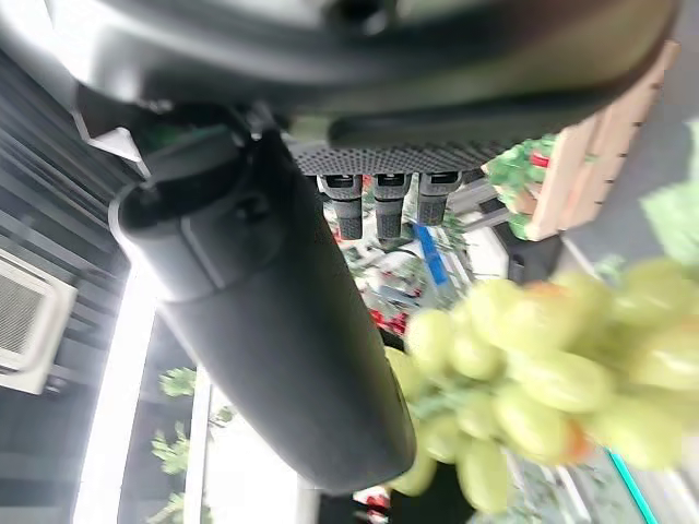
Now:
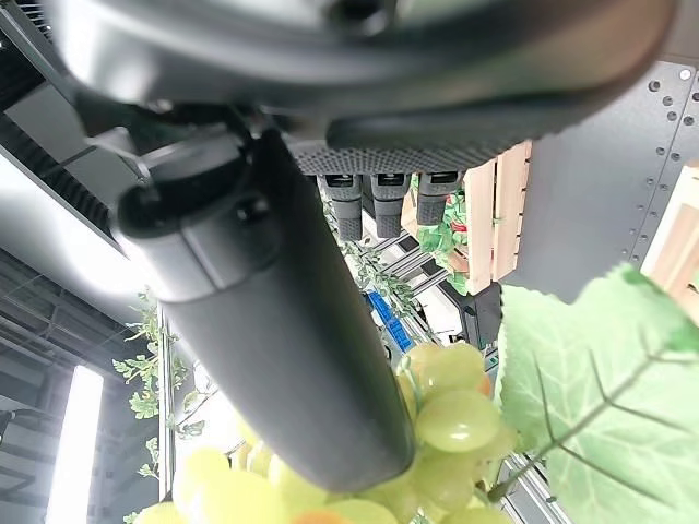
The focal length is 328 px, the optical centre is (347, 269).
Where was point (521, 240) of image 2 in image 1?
[612, 187]
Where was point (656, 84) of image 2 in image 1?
out of view
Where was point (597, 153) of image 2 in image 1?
out of view
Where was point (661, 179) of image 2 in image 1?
out of view
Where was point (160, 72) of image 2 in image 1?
on the gripper
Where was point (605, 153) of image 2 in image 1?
out of view
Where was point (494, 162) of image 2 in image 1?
hidden
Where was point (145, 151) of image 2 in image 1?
on the gripper
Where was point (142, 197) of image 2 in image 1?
on the gripper
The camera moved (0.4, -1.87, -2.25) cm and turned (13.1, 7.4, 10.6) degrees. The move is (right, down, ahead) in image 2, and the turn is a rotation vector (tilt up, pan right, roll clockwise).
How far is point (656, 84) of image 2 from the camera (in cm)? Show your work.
Match in image 1: out of view, so can't triangulate
Depth: about 34.9 cm
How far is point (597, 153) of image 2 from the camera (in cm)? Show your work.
Match in image 1: out of view, so can't triangulate
Depth: about 45.3 cm
